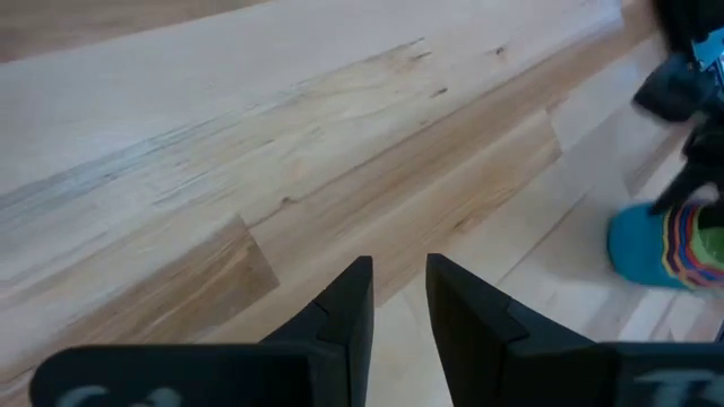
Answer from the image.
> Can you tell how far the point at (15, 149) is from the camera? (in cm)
That's 13.5 centimetres.
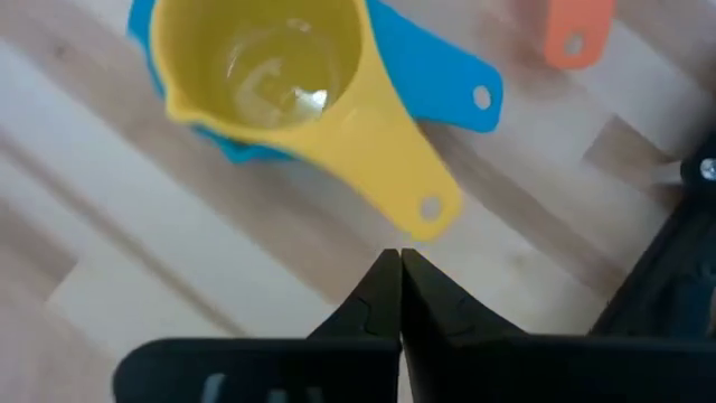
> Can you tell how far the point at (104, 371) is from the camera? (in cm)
That's 17.9 centimetres.
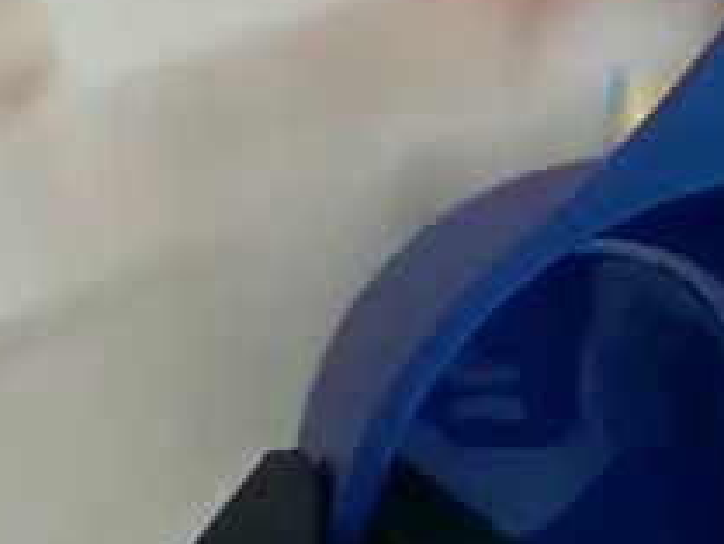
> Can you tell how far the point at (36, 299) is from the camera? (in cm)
That's 24.0 centimetres.
